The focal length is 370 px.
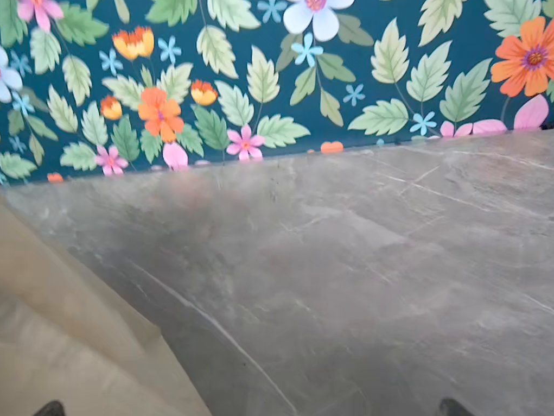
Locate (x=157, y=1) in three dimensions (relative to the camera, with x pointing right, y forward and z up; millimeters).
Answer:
(-150, 441, 239)

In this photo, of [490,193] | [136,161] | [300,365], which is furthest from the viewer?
[136,161]

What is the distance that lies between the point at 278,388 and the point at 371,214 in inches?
8.34

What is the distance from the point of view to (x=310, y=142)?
53.5 centimetres

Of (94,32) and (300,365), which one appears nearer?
(300,365)

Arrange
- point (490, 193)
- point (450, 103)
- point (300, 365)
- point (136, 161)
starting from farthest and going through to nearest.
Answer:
point (136, 161) → point (450, 103) → point (490, 193) → point (300, 365)

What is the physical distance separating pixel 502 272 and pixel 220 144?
381mm

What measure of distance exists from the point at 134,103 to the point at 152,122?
37 mm

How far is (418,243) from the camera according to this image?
1.261 ft

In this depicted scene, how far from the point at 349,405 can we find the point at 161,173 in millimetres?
413

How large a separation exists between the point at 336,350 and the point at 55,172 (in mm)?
569

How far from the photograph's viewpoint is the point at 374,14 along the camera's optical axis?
429 millimetres

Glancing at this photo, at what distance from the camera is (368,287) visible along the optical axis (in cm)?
35.4

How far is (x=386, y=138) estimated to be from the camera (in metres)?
0.52

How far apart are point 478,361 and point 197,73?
429 millimetres

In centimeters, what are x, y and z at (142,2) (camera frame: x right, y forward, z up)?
(-17.0, 44.3, 24.0)

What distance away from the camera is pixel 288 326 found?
33.5 centimetres

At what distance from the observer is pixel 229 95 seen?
505 mm

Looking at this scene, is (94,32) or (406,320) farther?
(94,32)

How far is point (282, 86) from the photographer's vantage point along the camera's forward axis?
491 mm

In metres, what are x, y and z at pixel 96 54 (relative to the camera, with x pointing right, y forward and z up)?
(-0.254, 0.488, 0.202)

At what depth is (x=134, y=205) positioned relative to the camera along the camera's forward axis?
52.1 cm

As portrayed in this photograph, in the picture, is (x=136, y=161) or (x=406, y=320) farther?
(x=136, y=161)
